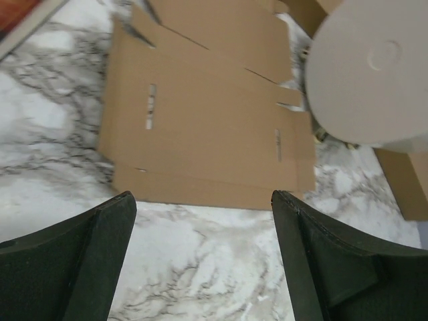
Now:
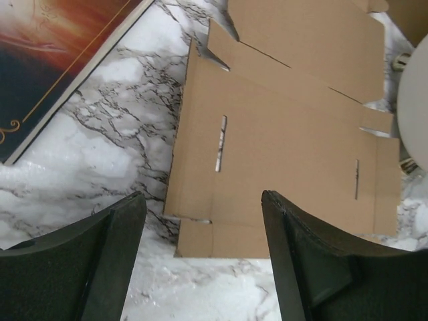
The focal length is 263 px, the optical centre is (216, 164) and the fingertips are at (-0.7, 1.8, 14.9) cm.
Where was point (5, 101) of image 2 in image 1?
out of view
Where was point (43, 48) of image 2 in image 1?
out of view
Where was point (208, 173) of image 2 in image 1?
[141, 131]
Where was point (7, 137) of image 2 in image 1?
out of view
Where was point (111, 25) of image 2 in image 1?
out of view
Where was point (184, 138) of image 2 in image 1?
[114, 100]
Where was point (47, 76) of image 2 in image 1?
out of view
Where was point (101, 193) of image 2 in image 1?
[39, 141]
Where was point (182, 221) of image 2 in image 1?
[118, 168]
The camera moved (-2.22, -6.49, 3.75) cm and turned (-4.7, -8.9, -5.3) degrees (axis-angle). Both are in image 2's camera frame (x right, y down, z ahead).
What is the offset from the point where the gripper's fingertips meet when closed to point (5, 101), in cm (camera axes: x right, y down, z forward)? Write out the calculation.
In image 1: out of view, so can't triangulate
Depth by eye ≈ 14.3 cm
Right of the camera = (x - centre x) * depth / focal length = (5 - 216) * 14.3 / 263 = -11.5 cm
Down from the camera = (y - centre y) * depth / focal length = (101 - 164) * 14.3 / 263 = -3.4 cm
Offset = (right, down, depth) - fingertips = (-11.5, -3.4, 14.3) - (-0.7, 1.8, 14.9) = (-10.8, -5.2, -0.6) cm
Between the fingers? no
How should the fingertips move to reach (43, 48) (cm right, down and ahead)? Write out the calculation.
In image 1: out of view, so can't triangulate
Depth by eye ≈ 15.3 cm
Right of the camera = (x - centre x) * depth / focal length = (43 - 216) * 15.3 / 263 = -10.1 cm
Down from the camera = (y - centre y) * depth / focal length = (48 - 164) * 15.3 / 263 = -6.7 cm
Offset = (right, down, depth) - fingertips = (-10.1, -6.7, 15.3) - (-0.7, 1.8, 14.9) = (-9.4, -8.5, 0.4) cm
Between the fingers? no
